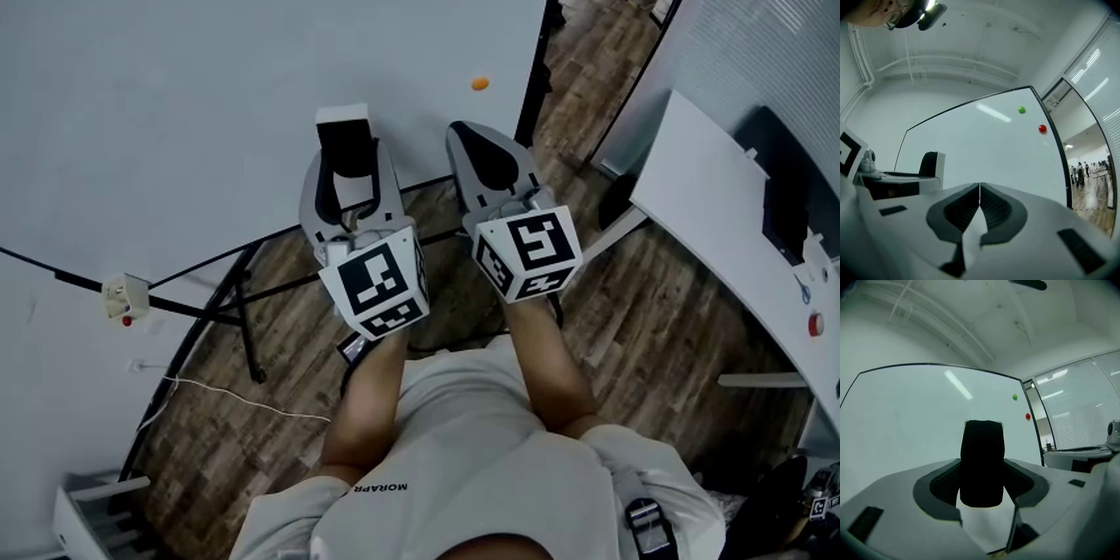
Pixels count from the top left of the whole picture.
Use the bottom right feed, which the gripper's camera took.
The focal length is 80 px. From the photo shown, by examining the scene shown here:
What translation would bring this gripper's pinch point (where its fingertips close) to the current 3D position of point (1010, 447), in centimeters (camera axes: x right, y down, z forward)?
(10.4, 5.0, 17.6)

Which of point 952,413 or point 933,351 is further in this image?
point 933,351

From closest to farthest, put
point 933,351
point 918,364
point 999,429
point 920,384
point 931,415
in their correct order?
point 999,429, point 931,415, point 920,384, point 918,364, point 933,351

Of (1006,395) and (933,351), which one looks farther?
(933,351)

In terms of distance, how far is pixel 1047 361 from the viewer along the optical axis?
1105 mm

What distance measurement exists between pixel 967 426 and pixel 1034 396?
177.8 centimetres

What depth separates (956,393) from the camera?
0.312 metres

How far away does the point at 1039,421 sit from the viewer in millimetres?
1396

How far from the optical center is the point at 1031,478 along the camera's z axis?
0.143 ft

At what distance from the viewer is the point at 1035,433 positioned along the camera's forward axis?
34.1cm

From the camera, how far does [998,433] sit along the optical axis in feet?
0.332

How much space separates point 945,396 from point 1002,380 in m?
0.314

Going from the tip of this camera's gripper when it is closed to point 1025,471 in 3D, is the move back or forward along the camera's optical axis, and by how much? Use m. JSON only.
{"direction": "back", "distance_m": 0.057}

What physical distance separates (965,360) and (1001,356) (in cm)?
100.6

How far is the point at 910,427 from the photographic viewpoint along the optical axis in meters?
0.222

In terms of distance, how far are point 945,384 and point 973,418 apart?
187 mm

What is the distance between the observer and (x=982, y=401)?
1.086 feet

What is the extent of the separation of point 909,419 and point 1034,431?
0.510 meters

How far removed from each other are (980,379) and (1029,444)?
374mm

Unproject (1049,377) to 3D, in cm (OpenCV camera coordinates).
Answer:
(116.2, -72.4, 104.5)

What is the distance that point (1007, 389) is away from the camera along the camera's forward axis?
0.406m

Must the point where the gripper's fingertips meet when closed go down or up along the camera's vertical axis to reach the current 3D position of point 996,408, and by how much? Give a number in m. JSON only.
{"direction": "up", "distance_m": 0.102}

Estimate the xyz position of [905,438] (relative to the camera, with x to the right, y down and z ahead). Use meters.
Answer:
(-0.234, 0.057, 0.207)

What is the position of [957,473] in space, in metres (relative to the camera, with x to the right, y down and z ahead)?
(-0.023, 0.055, 0.075)

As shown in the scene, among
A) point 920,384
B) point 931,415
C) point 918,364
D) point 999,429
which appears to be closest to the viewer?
point 999,429

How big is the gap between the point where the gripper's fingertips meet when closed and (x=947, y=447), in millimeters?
168

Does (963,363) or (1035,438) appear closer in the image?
(1035,438)
